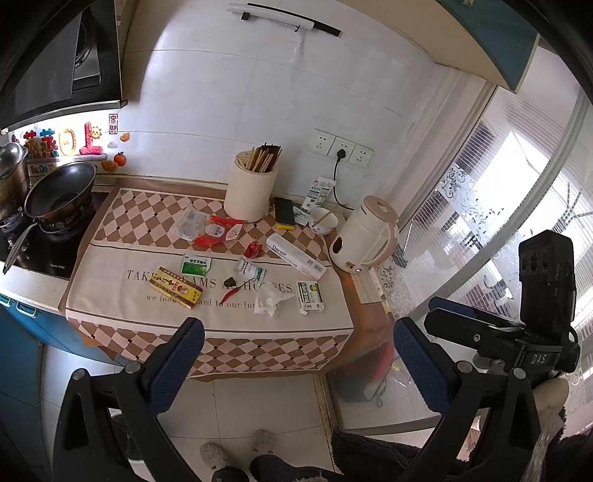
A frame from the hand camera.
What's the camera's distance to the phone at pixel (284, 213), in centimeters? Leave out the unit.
81.2
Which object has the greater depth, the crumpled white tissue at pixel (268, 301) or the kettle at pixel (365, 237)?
kettle
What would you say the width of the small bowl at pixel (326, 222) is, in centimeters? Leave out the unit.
10.8
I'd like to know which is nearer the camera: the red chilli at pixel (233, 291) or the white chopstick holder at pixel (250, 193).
red chilli
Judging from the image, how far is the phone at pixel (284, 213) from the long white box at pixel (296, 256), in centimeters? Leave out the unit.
20.5
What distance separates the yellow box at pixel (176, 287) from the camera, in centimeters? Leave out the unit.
48.1
